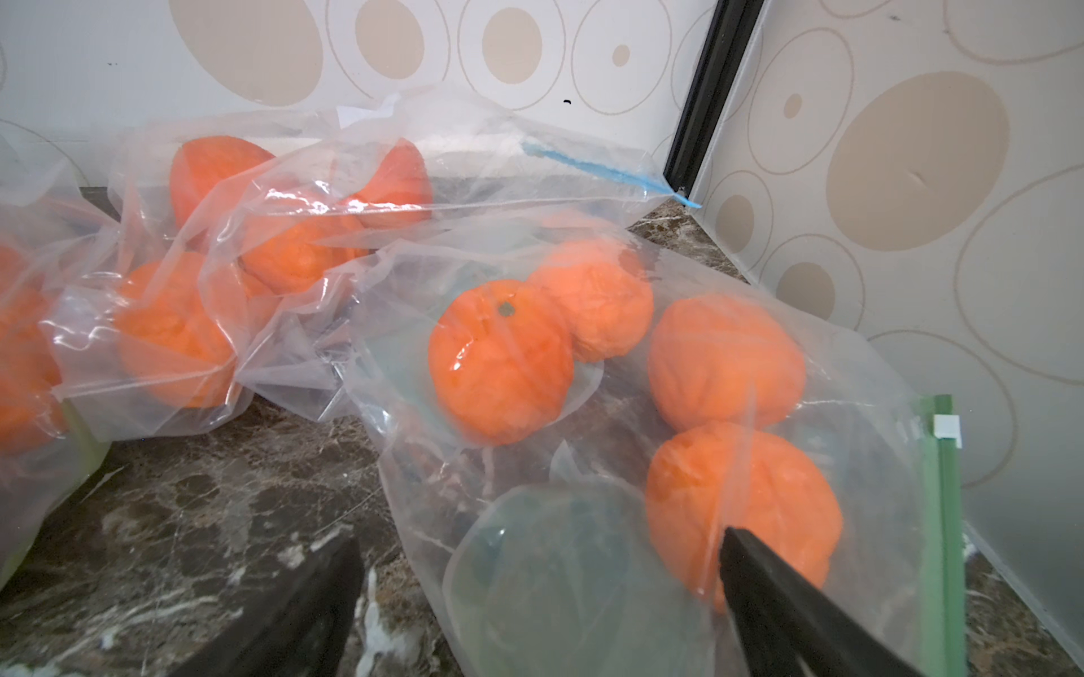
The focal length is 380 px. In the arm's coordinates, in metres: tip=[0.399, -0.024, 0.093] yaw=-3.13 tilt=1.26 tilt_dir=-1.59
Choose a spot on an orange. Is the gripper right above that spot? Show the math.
Orange: pixel (502, 339)
Going straight down, the gripper lands at: (526, 625)
Error right in the image: about -0.016 m
Error up in the image: about 0.078 m
Image right, in the arm's axes = (cos(yaw), sin(yaw)) = (cos(-3.13), sin(-3.13)) = (-1.000, -0.012)
Image up, in the arm's axes = (-sin(yaw), cos(yaw)) = (0.012, -1.000)
Move = error right * image right + error up * image up = -0.016 * (-1.000, -0.012) + 0.078 * (0.012, -1.000) = (0.017, -0.078) m
Goal = tip + move = (0.399, -0.024) + (0.017, -0.078) = (0.416, -0.102) m
Distance to move = sqrt(0.017^2 + (-0.078)^2) = 0.080 m
Lined up (within 0.02 m)? 0.080 >= 0.02, so no
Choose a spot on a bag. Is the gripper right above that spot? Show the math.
Bag: pixel (540, 393)
Going straight down, the gripper lands at: (526, 625)
Error right in the image: about 0.001 m
Error up in the image: about 0.068 m
Image right, in the arm's axes = (cos(yaw), sin(yaw)) = (cos(-3.13), sin(-3.13)) = (-1.000, -0.012)
Image up, in the arm's axes = (-sin(yaw), cos(yaw)) = (0.012, -1.000)
Move = error right * image right + error up * image up = 0.001 * (-1.000, -0.012) + 0.068 * (0.012, -1.000) = (0.000, -0.068) m
Goal = tip + move = (0.399, -0.024) + (0.000, -0.068) = (0.399, -0.092) m
Distance to move = sqrt(0.000^2 + (-0.068)^2) = 0.068 m
Lined up (within 0.02 m)? 0.068 >= 0.02, so no
